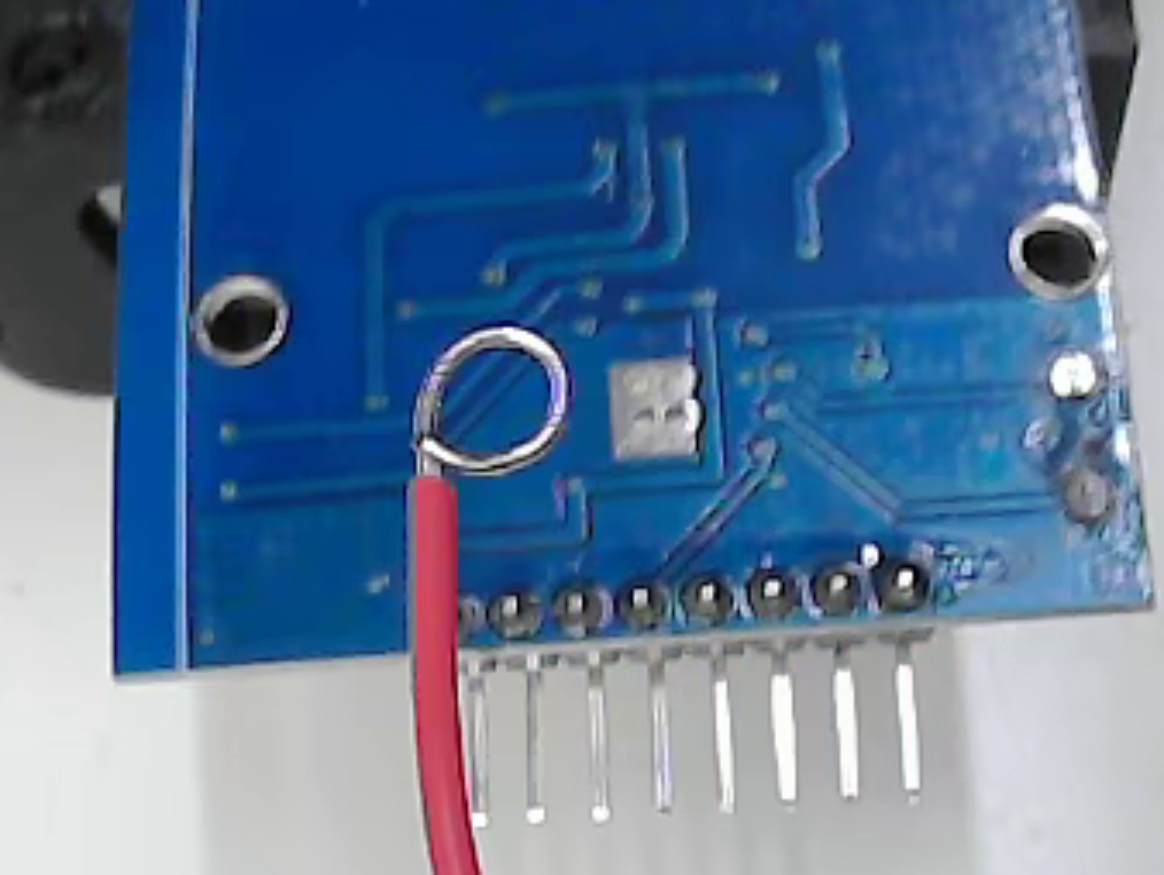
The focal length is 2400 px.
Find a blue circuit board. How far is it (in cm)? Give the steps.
Location: (566, 211)
Endpoints: (125, 285), (1107, 285)
Size in pixels = 1107 - 125 = 982 px
True size ~ 8.6 cm
Depth = focal length * true size / size in pixels = 2400 * 8.6 / 982 = 21.0 cm
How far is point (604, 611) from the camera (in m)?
0.192
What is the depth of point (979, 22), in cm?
20.2
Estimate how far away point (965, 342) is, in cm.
19.6
